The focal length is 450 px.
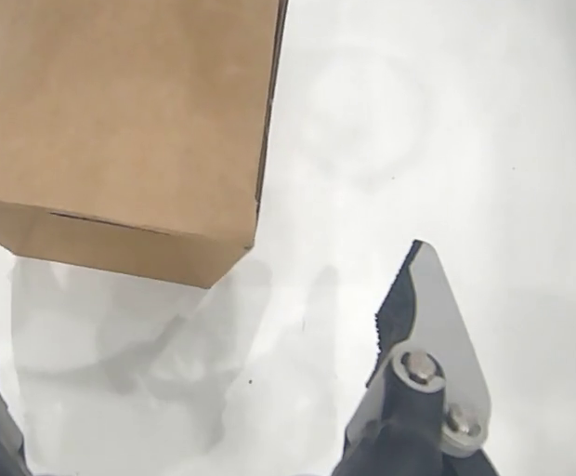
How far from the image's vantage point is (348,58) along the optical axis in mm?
228

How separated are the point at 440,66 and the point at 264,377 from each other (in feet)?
0.585

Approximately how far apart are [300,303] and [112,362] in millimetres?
79

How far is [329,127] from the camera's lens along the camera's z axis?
21.5cm

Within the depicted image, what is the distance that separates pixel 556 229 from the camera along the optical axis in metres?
0.239

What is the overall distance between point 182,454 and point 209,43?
5.58 inches

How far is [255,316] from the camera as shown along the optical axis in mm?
183

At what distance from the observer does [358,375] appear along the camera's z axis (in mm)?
191

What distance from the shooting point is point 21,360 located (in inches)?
5.95

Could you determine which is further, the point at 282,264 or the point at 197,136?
the point at 282,264

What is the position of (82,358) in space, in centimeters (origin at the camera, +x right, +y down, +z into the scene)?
(-7.7, 4.6, 15.8)

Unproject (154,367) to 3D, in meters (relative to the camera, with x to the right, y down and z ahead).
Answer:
(-0.050, 0.050, 0.166)

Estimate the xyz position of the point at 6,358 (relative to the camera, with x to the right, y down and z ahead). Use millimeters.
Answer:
(-104, 46, 150)

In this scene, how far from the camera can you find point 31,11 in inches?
4.04

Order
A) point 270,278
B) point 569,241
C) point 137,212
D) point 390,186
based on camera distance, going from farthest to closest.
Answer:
1. point 569,241
2. point 390,186
3. point 270,278
4. point 137,212

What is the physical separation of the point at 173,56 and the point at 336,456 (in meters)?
0.156

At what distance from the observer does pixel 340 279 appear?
199 mm

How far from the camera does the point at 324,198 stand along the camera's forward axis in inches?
8.09

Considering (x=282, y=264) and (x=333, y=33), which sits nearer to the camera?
(x=282, y=264)

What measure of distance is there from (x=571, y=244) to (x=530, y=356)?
61mm

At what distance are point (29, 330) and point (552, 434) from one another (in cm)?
22.0

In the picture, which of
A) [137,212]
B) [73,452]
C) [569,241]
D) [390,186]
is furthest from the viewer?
[569,241]

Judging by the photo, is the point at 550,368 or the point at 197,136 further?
the point at 550,368
